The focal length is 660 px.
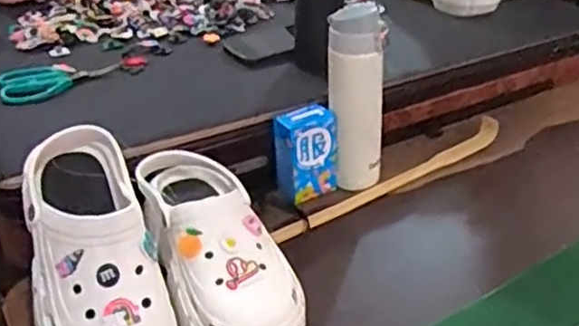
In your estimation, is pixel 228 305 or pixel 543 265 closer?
pixel 228 305

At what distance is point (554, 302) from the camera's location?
0.676 m

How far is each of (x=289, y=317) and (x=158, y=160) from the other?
22.6 cm

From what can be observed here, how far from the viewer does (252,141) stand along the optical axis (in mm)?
800

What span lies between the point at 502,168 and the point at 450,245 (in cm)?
19.9

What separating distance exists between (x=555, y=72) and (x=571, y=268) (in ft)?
1.433

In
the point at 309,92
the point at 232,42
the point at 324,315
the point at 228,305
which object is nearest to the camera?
the point at 228,305

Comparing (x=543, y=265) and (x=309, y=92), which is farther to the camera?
(x=309, y=92)

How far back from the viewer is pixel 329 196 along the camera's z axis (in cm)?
83.3

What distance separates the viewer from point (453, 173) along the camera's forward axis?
0.871 meters

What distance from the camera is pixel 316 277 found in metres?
0.706

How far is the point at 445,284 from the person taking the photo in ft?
2.298

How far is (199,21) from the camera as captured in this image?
1006mm

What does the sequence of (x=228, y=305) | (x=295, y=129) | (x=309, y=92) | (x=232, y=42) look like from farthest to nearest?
1. (x=232, y=42)
2. (x=309, y=92)
3. (x=295, y=129)
4. (x=228, y=305)

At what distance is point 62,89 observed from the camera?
2.691 feet

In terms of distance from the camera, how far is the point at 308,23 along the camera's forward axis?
89.2 centimetres

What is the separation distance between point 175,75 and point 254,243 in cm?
32.5

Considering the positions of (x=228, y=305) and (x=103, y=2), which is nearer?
(x=228, y=305)

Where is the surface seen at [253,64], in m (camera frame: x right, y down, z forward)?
(-0.049, -0.136, 0.905)

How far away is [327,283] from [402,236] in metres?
0.120

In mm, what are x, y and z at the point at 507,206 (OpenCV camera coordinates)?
(271, 53, 839)

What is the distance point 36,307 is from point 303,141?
0.352 m

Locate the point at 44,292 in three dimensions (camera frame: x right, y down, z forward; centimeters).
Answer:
(-20.7, 10.9, 56.3)
